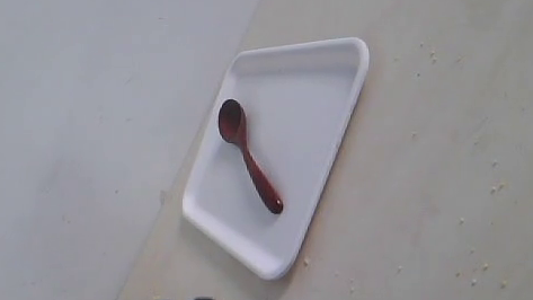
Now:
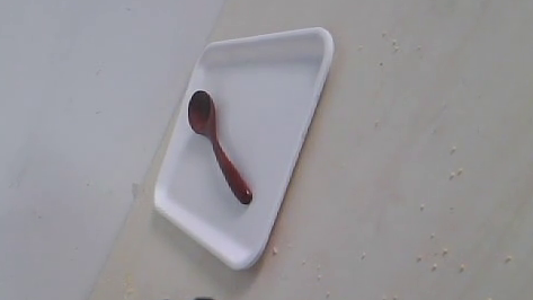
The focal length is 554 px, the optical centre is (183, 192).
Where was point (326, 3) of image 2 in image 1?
[361, 13]
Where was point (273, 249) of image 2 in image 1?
[304, 260]
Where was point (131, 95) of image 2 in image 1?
[161, 103]
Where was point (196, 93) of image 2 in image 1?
[226, 101]
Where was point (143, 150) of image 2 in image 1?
[172, 158]
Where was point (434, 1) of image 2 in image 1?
[474, 12]
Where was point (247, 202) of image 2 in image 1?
[278, 212]
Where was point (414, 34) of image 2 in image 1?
[453, 45]
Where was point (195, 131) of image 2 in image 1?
[225, 139]
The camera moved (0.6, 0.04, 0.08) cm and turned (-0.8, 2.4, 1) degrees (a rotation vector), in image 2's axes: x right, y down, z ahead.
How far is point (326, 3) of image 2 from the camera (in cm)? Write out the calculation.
Same point in image 1: (361, 13)
Lens distortion: small
Corrected for the turn = (361, 13) rotated by (0.8, -2.4, -1) degrees = (333, 4)
Shift in x = 333 − 326 = 7 px, too small to triangulate
Depth by eye ≈ 45.2 cm
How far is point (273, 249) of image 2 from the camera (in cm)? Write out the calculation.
Same point in image 1: (304, 260)
Lens distortion: small
Corrected for the turn = (304, 260) rotated by (0.8, -2.4, -1) degrees = (281, 250)
Shift in x = 281 − 273 = 8 px, too small to triangulate
Depth by eye ≈ 41.3 cm
